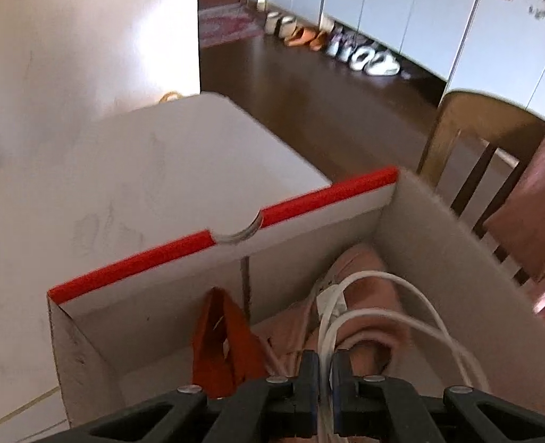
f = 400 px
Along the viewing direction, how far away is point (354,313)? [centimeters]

20.9

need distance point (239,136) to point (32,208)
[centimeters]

22.6

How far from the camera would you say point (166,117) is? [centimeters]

43.5

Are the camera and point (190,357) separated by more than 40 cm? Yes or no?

no

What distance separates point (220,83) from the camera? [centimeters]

195.5

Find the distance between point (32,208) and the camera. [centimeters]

34.1

